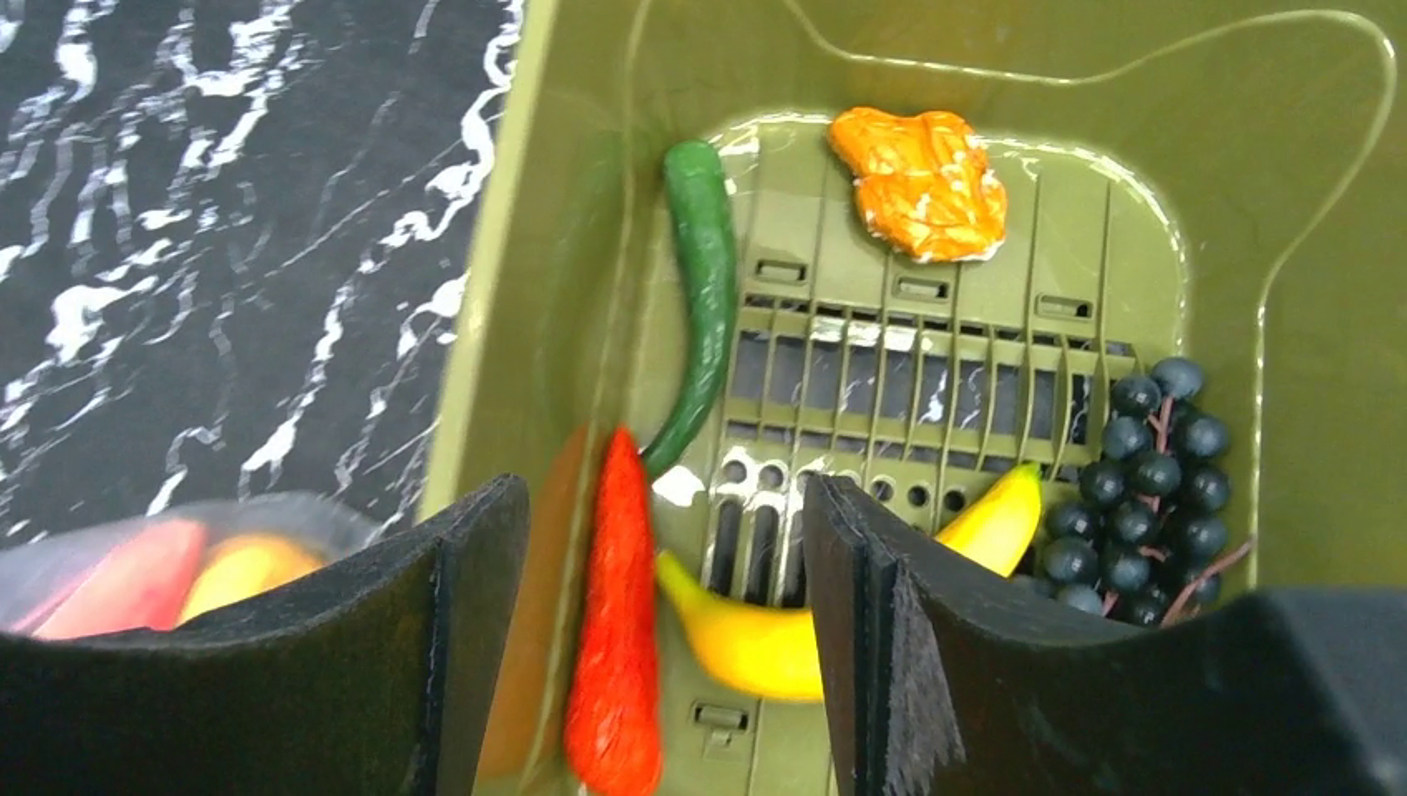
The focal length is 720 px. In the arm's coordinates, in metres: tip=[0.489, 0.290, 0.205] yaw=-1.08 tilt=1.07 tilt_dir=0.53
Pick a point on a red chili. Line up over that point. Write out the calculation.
Red chili: at (613, 745)
Going straight down, the gripper lands at: (701, 519)
Error right in the image ≈ -0.031 m
Error up in the image ≈ -0.084 m
Image right, in the arm's axes = (cos(yaw), sin(yaw)) = (cos(-1.08), sin(-1.08)) = (0.471, -0.882)
Image up, in the arm's axes = (-sin(yaw), cos(yaw)) = (0.882, 0.471)
Move = error right × image right + error up × image up = -0.031 × (0.471, -0.882) + (-0.084) × (0.882, 0.471) = (-0.089, -0.012) m
Goal = tip + move = (0.489, 0.290) + (-0.089, -0.012) = (0.400, 0.278) m
Length of the move = √((-0.089)² + (-0.012)²) = 0.090 m
Lined up to begin with (within 0.02 m)? 0.090 ≥ 0.02, so no
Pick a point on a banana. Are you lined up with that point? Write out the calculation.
Banana: at (749, 639)
Going straight down, the gripper lands at: (701, 519)
Error right in the image ≈ 0.019 m
Error up in the image ≈ -0.047 m
Image right, in the arm's axes = (cos(yaw), sin(yaw)) = (cos(-1.08), sin(-1.08)) = (0.471, -0.882)
Image up, in the arm's axes = (-sin(yaw), cos(yaw)) = (0.882, 0.471)
Move = error right × image right + error up × image up = 0.019 × (0.471, -0.882) + (-0.047) × (0.882, 0.471) = (-0.033, -0.039) m
Goal = tip + move = (0.489, 0.290) + (-0.033, -0.039) = (0.456, 0.251) m
Length of the move = √((-0.033)² + (-0.039)²) = 0.051 m
Lined up (within 0.02 m)? 0.051 ≥ 0.02, so no
